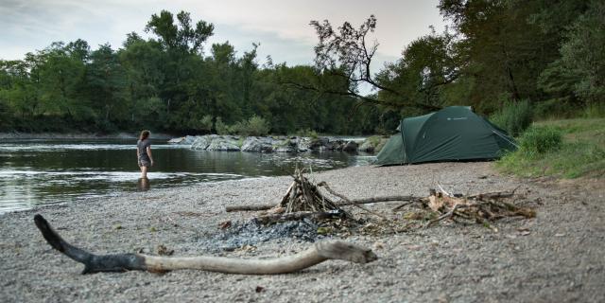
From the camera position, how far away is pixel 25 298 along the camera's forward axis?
15.6 feet

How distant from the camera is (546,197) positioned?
8.69 m

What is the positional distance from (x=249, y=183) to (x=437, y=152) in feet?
24.9

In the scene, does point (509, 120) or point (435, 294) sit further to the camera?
point (509, 120)

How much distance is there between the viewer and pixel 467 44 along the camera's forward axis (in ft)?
91.7

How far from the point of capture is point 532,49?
25.7 metres

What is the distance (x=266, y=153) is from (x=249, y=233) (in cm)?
3502

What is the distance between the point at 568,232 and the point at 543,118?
875 inches

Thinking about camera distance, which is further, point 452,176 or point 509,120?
point 509,120

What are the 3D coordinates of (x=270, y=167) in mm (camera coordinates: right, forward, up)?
(-1849, 26984, -911)

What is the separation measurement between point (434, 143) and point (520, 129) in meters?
3.76

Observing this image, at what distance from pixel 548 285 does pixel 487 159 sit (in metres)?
14.3

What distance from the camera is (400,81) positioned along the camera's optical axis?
2867cm

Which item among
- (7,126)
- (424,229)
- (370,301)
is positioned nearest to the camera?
(370,301)

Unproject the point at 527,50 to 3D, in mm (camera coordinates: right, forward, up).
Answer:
(12633, 25891, 5641)

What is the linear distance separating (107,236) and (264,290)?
448 centimetres

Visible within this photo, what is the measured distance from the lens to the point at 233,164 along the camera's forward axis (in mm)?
28953

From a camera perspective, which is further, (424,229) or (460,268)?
(424,229)

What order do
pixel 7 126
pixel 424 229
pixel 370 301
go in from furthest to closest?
pixel 7 126 > pixel 424 229 > pixel 370 301

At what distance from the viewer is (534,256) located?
5.09m

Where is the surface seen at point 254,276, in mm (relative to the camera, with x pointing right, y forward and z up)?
(-540, 5227, -1406)

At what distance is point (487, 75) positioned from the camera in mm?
27094

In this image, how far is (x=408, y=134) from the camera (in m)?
18.9
